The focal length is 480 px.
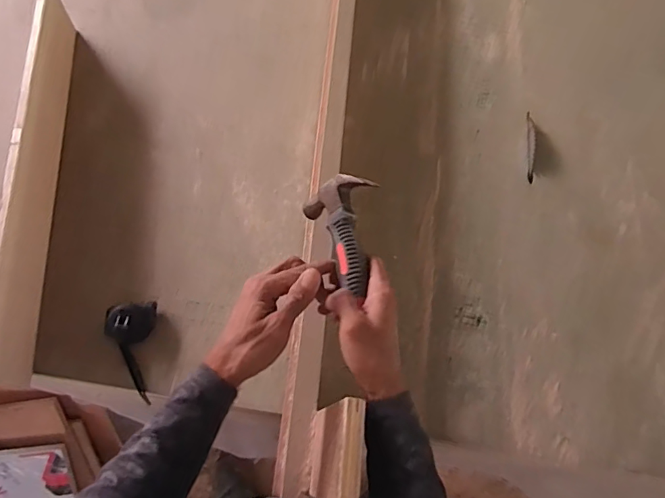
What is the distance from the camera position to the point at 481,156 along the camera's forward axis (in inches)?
33.75

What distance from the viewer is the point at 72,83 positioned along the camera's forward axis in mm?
881

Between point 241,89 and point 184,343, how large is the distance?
1.659 feet

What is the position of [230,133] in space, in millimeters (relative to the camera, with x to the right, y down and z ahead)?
(-190, -215, 884)

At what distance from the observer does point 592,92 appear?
0.92 metres

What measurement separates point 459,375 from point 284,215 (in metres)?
0.37

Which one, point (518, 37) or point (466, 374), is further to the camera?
point (518, 37)

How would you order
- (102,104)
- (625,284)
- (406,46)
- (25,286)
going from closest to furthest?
1. (25,286)
2. (625,284)
3. (102,104)
4. (406,46)

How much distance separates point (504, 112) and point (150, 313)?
0.71 meters

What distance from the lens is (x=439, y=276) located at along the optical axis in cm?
76.6

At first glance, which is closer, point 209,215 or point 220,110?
point 209,215

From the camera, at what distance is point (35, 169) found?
0.73m

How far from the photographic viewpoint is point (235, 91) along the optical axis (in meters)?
0.93

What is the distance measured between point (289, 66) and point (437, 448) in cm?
101.3

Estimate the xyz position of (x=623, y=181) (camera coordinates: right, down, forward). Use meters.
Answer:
(0.497, -0.117, 0.841)

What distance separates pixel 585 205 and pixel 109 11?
0.99 metres

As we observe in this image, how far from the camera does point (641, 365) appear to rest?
0.72 metres

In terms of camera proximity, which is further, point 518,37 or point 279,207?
point 518,37

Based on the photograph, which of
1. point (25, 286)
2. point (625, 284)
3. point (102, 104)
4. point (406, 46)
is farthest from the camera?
point (406, 46)

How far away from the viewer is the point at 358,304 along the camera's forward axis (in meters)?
0.47

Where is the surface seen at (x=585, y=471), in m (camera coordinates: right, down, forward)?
(0.335, 0.295, 0.658)

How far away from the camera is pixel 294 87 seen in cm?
92.4

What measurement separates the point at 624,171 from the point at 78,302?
0.93 meters
